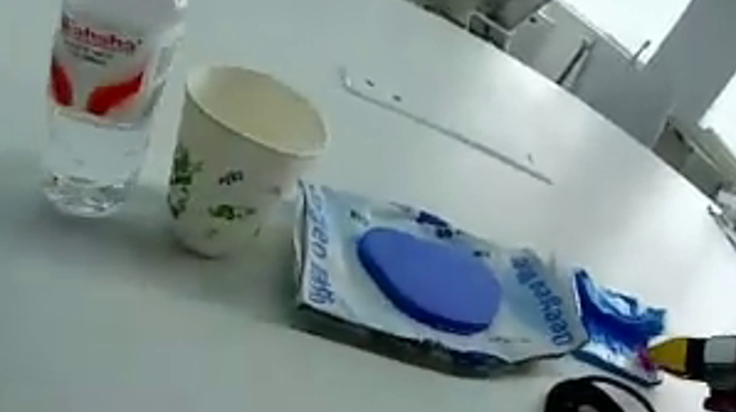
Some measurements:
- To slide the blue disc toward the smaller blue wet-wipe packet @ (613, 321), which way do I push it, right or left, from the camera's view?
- Right.
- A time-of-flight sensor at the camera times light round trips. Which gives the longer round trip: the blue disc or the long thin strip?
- The long thin strip.
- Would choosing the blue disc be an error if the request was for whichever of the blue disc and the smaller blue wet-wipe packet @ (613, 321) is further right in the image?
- Yes.
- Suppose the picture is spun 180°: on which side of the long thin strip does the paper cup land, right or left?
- Right.
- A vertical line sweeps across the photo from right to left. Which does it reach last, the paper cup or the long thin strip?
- The paper cup.
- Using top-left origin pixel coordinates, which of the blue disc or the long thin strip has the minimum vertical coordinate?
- The long thin strip.
